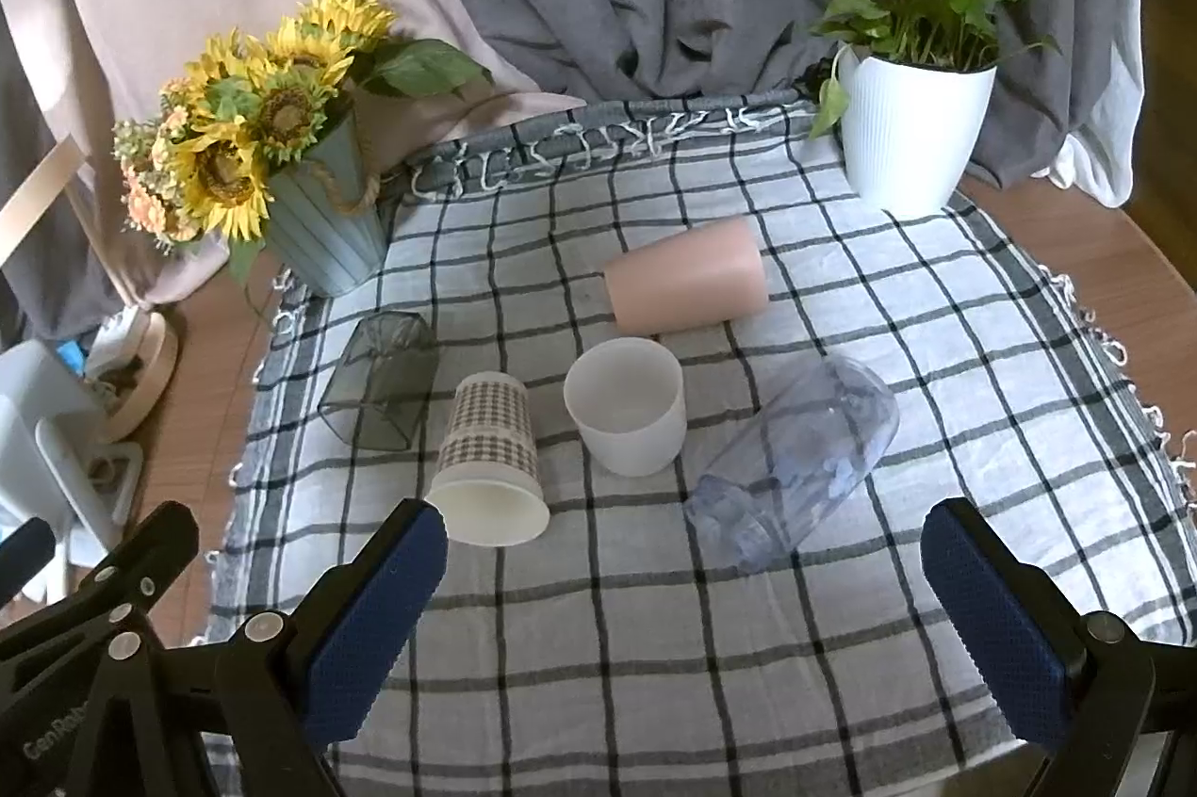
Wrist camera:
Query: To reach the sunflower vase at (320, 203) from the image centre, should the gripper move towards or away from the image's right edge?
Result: away from
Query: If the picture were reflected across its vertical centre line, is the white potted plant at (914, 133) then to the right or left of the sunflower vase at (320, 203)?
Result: left
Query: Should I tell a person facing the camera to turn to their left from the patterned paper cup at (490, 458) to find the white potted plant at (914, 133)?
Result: yes
